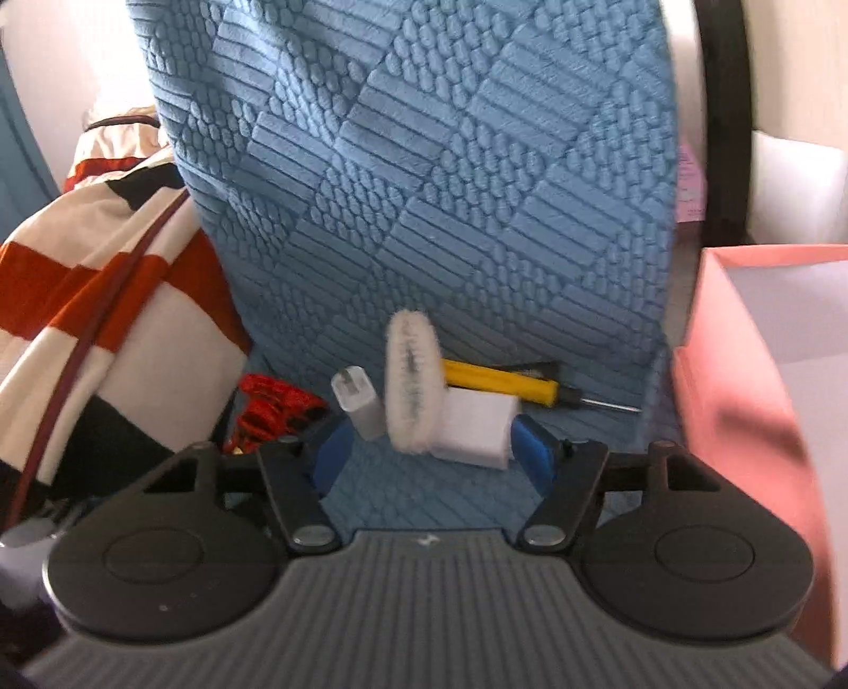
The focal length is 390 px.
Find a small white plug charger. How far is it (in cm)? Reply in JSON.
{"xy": [358, 400], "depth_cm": 30.3}
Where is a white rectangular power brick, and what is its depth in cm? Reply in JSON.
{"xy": [477, 427], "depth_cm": 27.8}
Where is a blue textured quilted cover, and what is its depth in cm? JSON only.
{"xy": [424, 186], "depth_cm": 24.8}
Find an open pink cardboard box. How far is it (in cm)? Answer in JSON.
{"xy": [742, 382], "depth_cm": 16.0}
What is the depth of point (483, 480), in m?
0.274
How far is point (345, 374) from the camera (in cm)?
31.9
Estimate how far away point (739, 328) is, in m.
0.163
